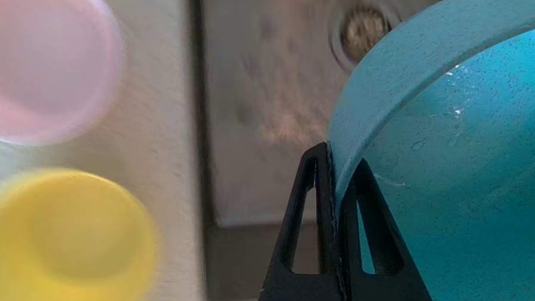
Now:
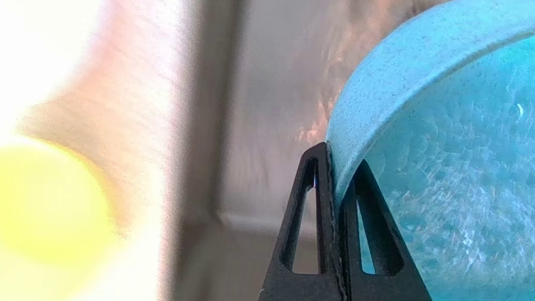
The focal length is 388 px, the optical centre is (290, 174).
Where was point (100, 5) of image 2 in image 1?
[112, 51]
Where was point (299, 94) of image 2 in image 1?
[267, 101]
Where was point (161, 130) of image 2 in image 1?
[177, 147]
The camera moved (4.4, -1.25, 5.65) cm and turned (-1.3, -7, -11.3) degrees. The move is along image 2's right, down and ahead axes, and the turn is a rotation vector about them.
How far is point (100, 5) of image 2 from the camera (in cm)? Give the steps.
Same point in image 1: (112, 51)
Lens distortion: small
With the camera's turn undone = (112, 51) rotated by (1.3, 7, 11.3) degrees = (192, 20)
Parallax in x = 192 - 100 = 92 px
Pixels from centre = 192 - 290 = -98 px
Depth = (focal length * move right - pixels from centre * move ahead) / parallax = (388 * 4.4 - (-98) * 5.65) / 92 = (1707.2 - (-553.7)) / 92 = 2260.9 / 92 = 24.6 cm
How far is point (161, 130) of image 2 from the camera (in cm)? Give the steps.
Same point in image 1: (177, 147)
Lens distortion: small
With the camera's turn undone = (177, 147) rotated by (1.3, 7, 11.3) degrees = (234, 122)
Parallax in x = 234 - 161 = 73 px
Pixels from centre = 234 - 290 = -56 px
Depth = (focal length * move right - pixels from centre * move ahead) / parallax = (388 * 4.4 - (-56) * 5.65) / 73 = (1707.2 - (-316.4)) / 73 = 2023.6 / 73 = 27.7 cm
